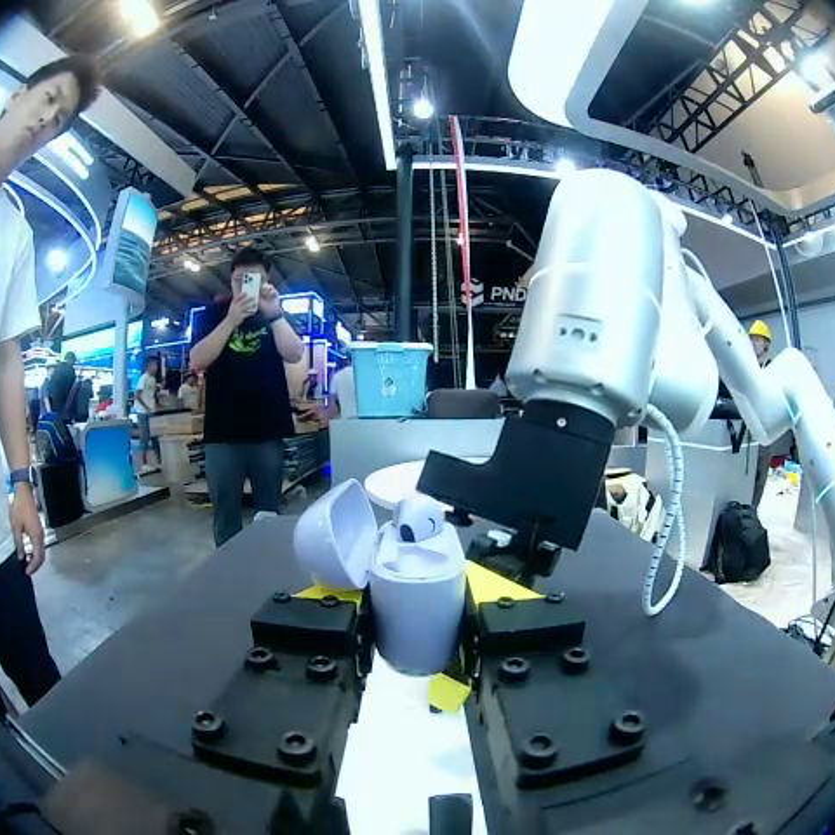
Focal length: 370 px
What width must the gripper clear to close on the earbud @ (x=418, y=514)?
0.014 m
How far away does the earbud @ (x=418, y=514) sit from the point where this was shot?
0.100 m
